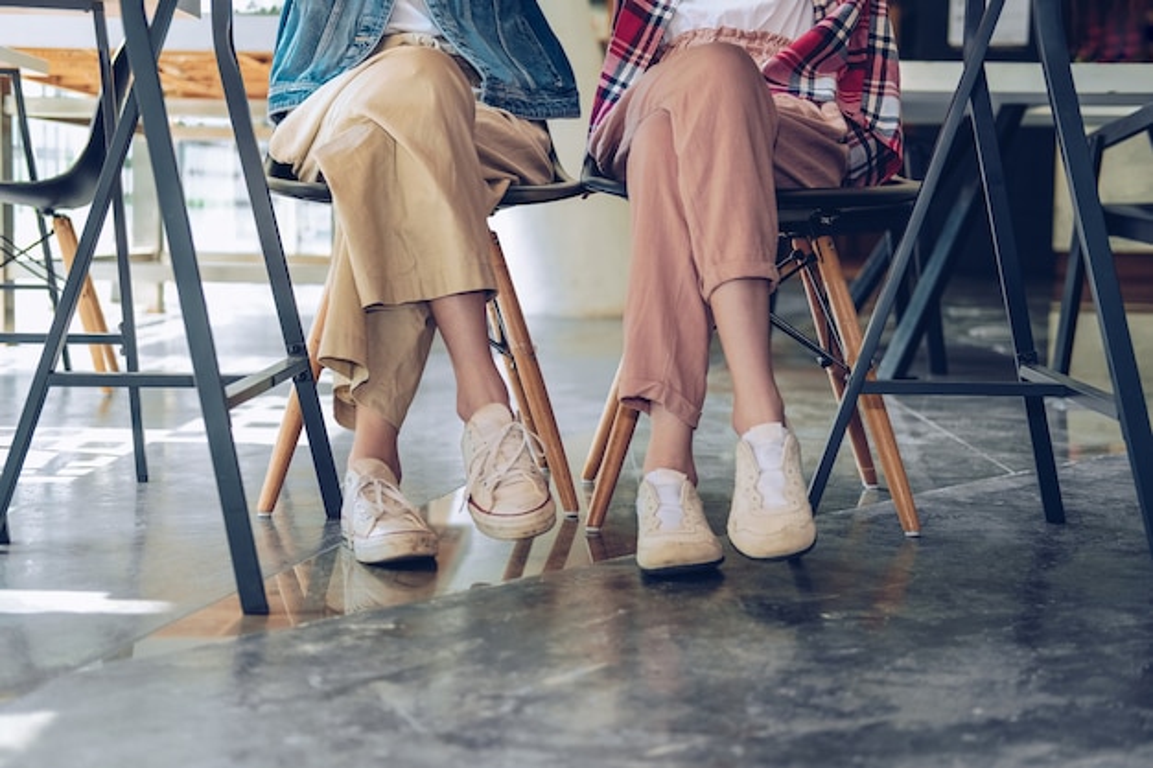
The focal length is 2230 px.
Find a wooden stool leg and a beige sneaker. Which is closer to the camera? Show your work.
Wooden stool leg: pixel (868, 402), depth ~ 284.6 cm
Beige sneaker: pixel (770, 496), depth ~ 244.9 cm
Depths: 244.9 < 284.6
Closer: beige sneaker
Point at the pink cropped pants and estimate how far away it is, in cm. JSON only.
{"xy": [704, 205], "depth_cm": 251.6}
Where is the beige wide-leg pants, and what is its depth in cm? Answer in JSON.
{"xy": [402, 207], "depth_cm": 258.0}
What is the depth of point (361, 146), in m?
2.561
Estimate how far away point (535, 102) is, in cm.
284.7
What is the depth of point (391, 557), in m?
2.566
